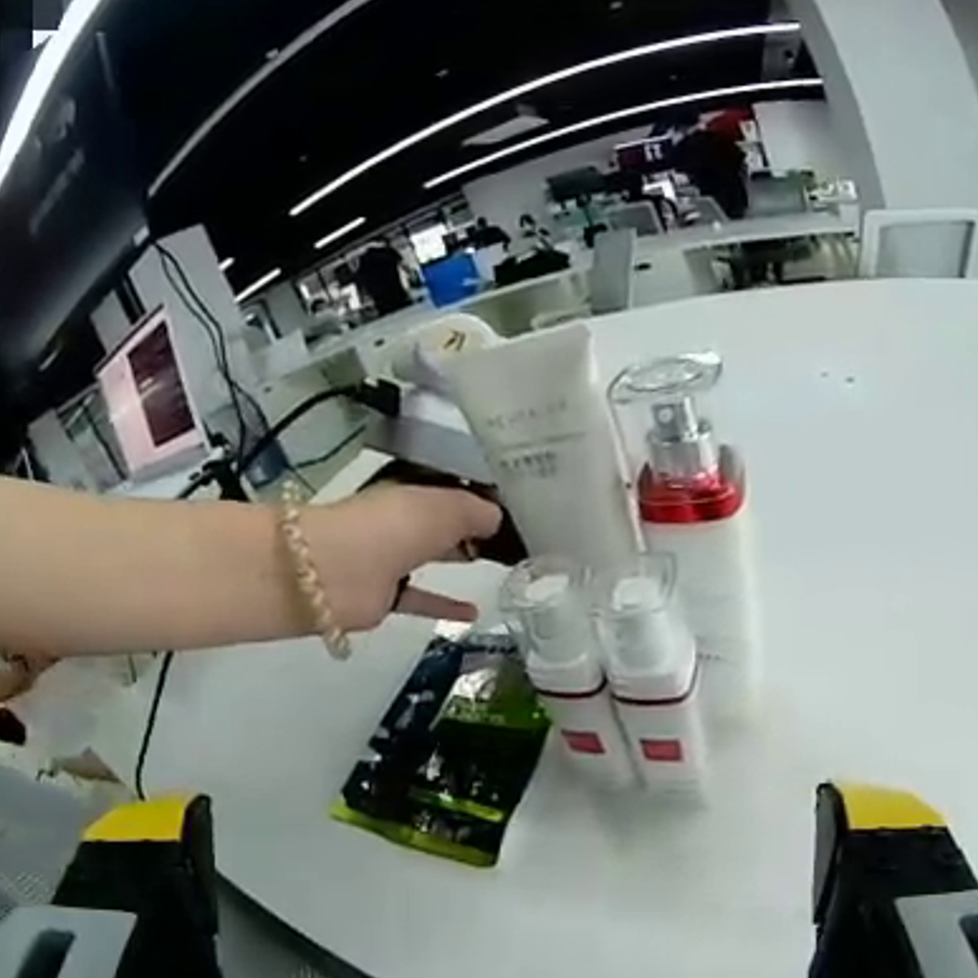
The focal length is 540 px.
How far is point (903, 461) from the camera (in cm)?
33.7
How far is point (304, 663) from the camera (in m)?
0.41
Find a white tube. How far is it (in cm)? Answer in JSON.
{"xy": [529, 398], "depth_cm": 18.8}
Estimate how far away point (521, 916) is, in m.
0.20
